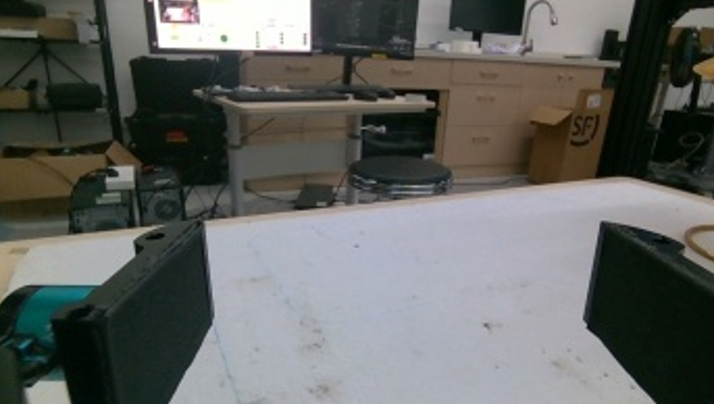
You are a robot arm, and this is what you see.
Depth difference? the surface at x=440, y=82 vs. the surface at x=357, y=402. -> I'd say 271cm.
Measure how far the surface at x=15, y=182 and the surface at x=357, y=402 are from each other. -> ~253cm
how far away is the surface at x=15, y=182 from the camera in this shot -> 215cm.
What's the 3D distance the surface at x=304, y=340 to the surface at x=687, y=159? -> roughly 379cm
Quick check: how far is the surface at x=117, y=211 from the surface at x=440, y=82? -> Approximately 217cm.
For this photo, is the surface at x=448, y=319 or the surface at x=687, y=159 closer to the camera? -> The surface at x=448, y=319 is closer.
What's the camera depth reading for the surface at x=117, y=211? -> It's roughly 137cm from the lens.
